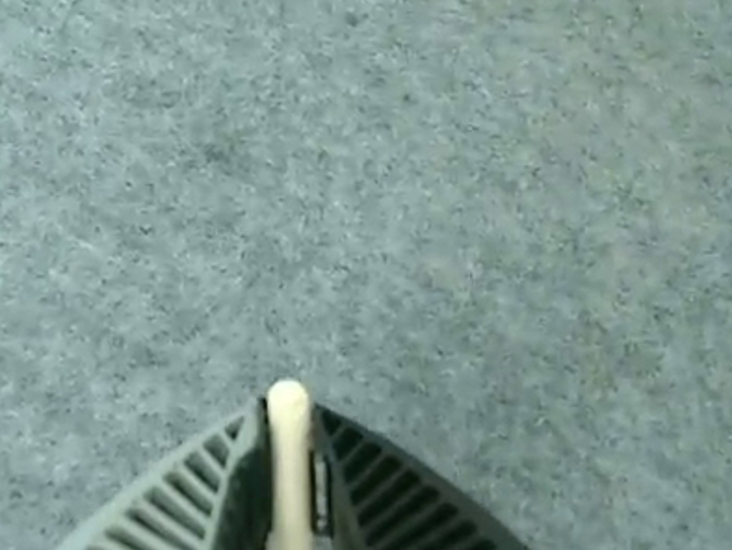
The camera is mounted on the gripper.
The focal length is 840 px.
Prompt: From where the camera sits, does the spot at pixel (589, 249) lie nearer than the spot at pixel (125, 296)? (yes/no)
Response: No

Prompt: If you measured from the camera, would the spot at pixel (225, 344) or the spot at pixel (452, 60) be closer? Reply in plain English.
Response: I'd say the spot at pixel (225, 344).

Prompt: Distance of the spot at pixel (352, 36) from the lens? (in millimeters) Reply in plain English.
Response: The camera is 258 mm from the spot at pixel (352, 36).

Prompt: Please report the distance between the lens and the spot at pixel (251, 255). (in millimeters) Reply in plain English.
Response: 216 mm from the camera.

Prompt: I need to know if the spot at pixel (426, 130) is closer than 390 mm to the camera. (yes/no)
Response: Yes

